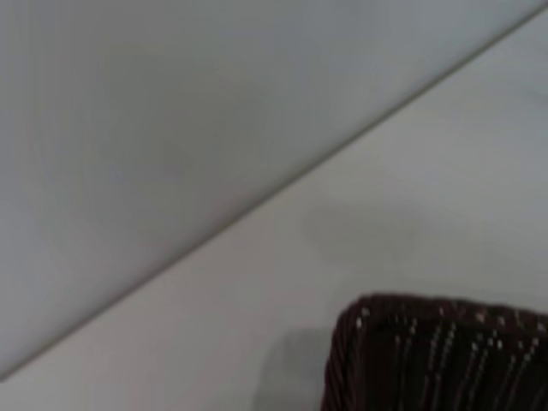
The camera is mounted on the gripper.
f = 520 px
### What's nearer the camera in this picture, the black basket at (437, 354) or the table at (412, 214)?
The black basket

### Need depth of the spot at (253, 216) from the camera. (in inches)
17.7 in

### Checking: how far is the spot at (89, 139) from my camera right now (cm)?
29.1 cm

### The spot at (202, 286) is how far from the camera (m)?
0.404 m

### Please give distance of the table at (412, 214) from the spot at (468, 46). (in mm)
220 mm

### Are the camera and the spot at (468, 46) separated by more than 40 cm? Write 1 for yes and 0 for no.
1

